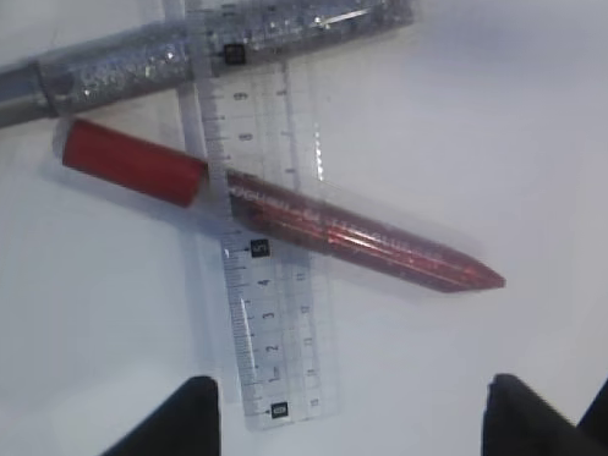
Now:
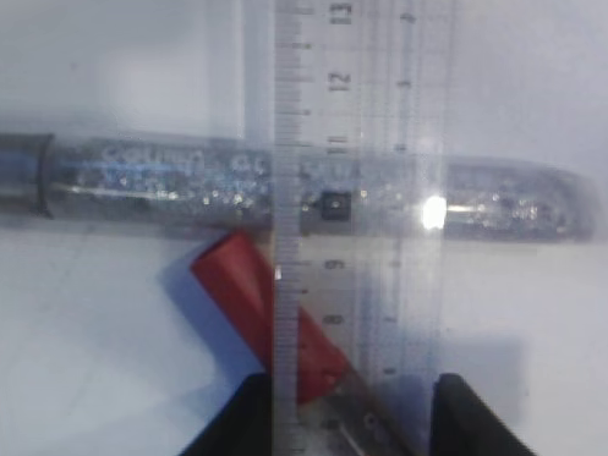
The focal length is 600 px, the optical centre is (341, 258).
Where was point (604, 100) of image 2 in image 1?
out of view
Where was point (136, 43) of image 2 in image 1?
out of view
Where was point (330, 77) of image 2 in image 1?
out of view
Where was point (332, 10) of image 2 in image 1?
out of view
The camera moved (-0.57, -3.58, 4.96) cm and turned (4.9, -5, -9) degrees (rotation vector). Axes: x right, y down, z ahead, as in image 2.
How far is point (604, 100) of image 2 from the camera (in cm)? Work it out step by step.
Same point in image 1: out of view, so can't triangulate
Depth ≈ 11.8 cm
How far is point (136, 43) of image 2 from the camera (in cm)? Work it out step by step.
Same point in image 1: out of view, so can't triangulate
Depth ≈ 10.5 cm
